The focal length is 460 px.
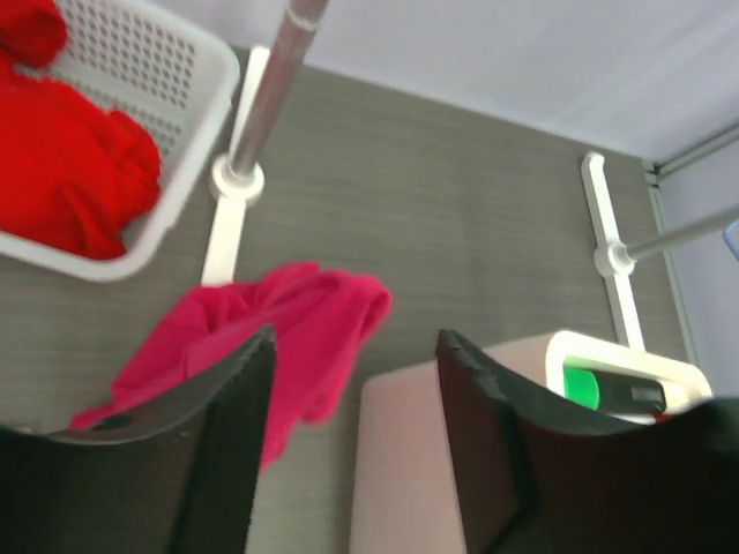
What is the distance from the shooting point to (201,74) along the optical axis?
45.6 cm

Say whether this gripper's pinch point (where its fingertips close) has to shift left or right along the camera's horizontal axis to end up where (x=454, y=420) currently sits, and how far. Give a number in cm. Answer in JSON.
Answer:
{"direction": "right", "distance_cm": 2.6}

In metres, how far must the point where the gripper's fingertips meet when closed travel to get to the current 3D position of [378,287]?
0.076

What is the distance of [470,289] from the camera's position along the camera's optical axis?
0.600 metres

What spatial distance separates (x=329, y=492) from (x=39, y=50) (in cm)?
52.4

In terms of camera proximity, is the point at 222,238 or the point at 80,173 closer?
the point at 80,173

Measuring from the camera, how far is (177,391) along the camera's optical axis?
3.67 inches

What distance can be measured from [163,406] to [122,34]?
48.6 cm

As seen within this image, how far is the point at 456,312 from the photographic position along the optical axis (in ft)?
1.906

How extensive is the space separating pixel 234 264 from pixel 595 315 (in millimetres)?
523

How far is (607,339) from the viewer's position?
0.672 metres

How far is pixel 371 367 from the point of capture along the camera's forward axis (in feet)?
1.684

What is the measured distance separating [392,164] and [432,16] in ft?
0.599

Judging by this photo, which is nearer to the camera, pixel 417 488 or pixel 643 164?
pixel 417 488

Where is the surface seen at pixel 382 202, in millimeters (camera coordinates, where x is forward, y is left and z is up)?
(587, -16, 99)

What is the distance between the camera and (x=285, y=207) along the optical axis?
531mm

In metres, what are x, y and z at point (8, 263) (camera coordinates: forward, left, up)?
(0.404, 0.327, 0.014)

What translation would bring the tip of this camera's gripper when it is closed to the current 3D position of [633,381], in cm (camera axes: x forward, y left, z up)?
(16.3, -18.6, -5.3)

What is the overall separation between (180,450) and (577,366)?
28.0 centimetres

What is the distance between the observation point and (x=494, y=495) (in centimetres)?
8.8

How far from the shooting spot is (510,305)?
2.032 feet

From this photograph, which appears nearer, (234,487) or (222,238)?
(234,487)

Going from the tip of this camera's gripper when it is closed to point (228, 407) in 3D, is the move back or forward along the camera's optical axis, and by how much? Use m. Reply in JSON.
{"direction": "back", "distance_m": 0.055}

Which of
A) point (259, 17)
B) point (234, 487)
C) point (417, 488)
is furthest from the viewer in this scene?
point (259, 17)

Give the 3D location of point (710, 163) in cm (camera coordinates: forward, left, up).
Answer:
(81.5, -61.9, 21.1)

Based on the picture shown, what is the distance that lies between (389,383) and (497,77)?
0.474 metres

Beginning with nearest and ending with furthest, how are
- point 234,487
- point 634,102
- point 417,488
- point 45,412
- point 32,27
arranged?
point 234,487 → point 417,488 → point 45,412 → point 32,27 → point 634,102
